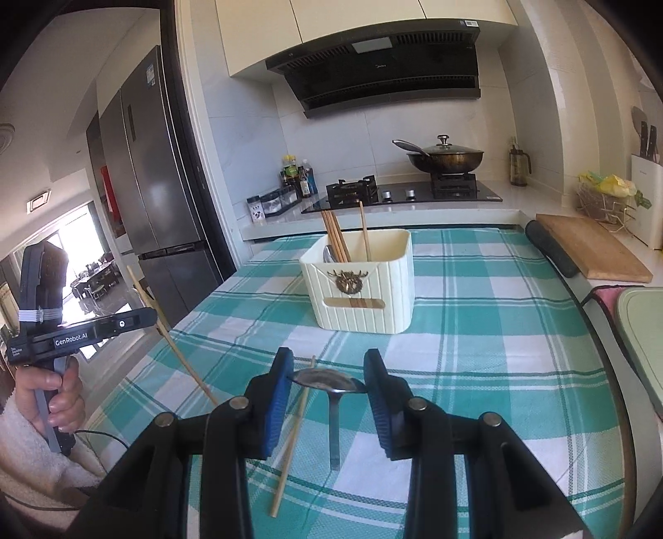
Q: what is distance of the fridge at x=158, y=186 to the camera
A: 95.9 cm
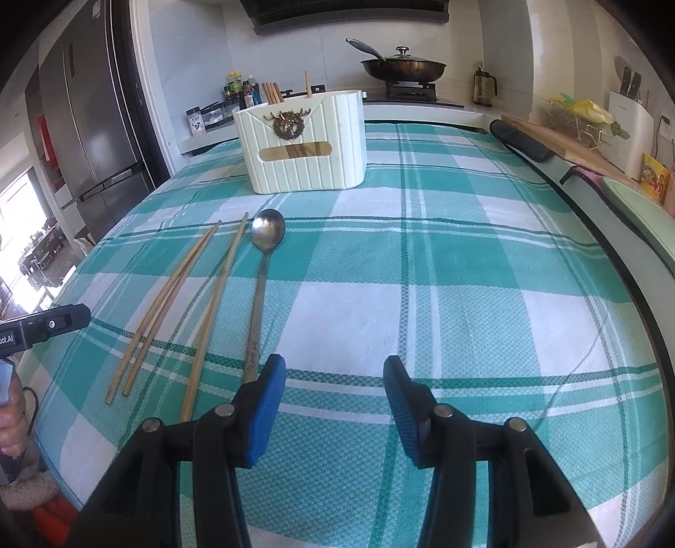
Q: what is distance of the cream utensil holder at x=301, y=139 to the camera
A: 27.1 cm
